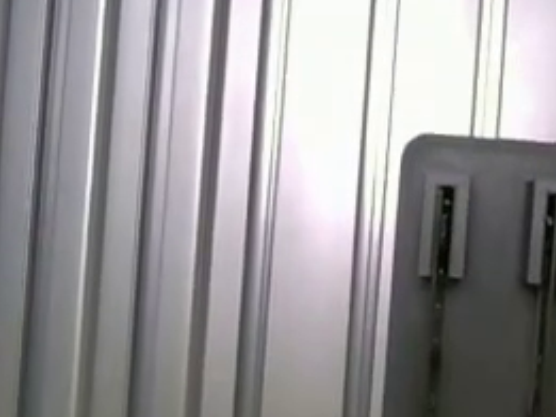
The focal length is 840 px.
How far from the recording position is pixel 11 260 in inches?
12.96

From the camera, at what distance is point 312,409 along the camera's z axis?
1.010 ft

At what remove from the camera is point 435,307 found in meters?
0.285

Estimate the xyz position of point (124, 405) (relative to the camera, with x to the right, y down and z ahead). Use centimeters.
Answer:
(-5.5, 7.2, 32.0)

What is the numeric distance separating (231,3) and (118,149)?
0.224 ft

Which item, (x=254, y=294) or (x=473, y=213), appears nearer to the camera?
(x=473, y=213)

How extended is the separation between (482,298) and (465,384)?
3.1cm

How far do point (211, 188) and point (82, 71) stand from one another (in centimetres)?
6.4

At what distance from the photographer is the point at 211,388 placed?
0.315 meters

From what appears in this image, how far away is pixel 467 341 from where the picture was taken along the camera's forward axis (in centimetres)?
28.9

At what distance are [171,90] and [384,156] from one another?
0.083 metres

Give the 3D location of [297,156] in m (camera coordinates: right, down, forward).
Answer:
(0.008, -0.019, 0.313)

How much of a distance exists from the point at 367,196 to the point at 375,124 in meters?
0.027

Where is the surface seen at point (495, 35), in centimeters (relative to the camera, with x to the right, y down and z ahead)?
(8.0, -6.4, 30.3)

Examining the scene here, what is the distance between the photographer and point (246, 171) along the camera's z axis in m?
0.316

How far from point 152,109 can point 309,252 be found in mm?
79

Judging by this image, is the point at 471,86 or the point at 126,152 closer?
the point at 471,86

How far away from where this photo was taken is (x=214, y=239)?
1.042 feet

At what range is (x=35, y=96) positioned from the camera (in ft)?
1.083

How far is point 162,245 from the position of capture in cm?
32.1

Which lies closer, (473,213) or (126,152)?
(473,213)
